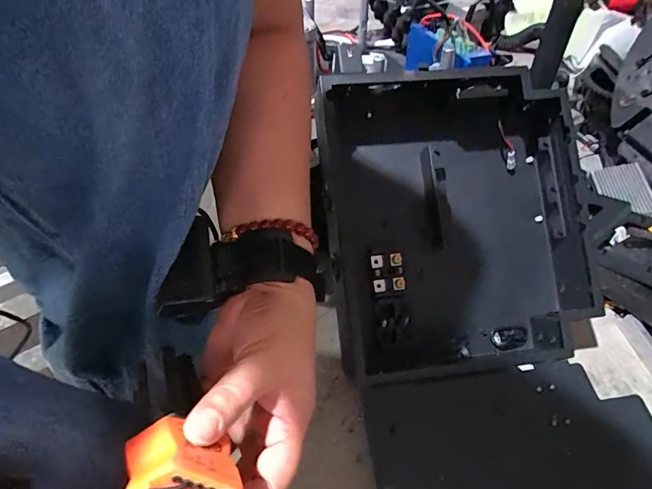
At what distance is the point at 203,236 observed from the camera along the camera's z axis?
29.1 cm

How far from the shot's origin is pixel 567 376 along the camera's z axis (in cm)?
45.7

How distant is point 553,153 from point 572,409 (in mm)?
298

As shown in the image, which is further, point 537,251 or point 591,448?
point 537,251

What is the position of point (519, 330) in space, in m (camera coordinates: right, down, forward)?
(0.247, 0.110, 0.546)

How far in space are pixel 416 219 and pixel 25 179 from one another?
0.418 m

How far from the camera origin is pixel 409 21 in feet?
2.284

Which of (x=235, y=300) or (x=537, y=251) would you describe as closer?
(x=235, y=300)

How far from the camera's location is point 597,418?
42.2 centimetres

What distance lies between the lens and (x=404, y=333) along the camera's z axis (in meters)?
0.500

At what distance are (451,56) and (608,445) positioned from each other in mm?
485

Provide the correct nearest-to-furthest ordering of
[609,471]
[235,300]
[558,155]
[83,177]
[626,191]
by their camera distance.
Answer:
[83,177], [235,300], [609,471], [558,155], [626,191]

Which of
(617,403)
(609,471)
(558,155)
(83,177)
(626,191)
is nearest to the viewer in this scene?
(83,177)

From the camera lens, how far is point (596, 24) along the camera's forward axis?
1022 mm

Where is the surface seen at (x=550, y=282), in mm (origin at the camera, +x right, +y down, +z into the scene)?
(292, 50, 556)

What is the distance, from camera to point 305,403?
249 millimetres

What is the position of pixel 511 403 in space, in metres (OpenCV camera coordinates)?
(0.193, 0.166, 0.446)

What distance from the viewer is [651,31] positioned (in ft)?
2.407

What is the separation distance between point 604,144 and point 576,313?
1.778 ft

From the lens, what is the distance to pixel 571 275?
525 millimetres

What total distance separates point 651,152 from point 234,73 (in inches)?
31.50

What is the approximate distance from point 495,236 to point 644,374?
9.62 inches

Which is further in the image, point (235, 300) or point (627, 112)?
point (627, 112)
